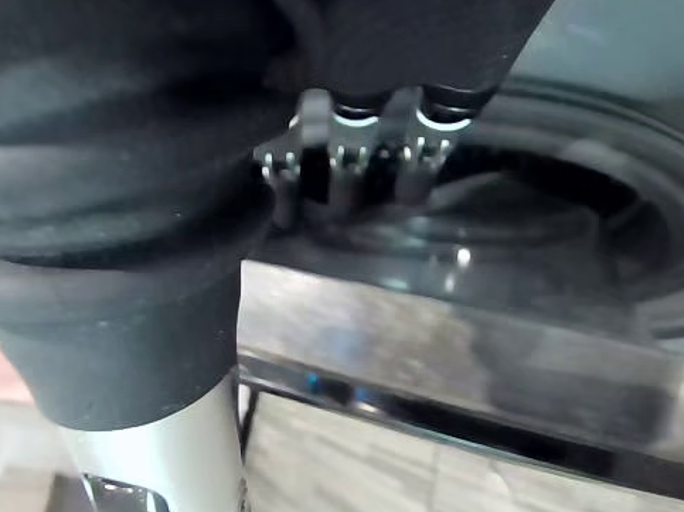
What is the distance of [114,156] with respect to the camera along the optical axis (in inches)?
1.81

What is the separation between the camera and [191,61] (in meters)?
0.046

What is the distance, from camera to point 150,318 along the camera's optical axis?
7.0 cm

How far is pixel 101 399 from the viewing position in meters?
0.076

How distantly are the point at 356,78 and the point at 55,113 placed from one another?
0.143 feet

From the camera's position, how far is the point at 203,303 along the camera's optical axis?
0.075 meters

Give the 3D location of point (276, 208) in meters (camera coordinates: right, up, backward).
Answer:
(-0.021, 0.015, -0.139)

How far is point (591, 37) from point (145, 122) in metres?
0.128

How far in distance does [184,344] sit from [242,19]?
0.181 feet

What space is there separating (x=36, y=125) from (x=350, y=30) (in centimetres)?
3.8

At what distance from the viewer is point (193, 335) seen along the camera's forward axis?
0.077 meters

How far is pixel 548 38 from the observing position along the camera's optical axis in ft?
0.414

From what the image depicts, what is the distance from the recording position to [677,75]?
0.121 metres

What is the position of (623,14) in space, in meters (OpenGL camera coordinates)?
(0.076, 0.065, -0.113)

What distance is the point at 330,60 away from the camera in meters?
0.062

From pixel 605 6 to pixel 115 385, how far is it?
0.483 feet

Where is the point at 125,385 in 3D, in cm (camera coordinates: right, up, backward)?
(-3.8, -2.3, -7.5)
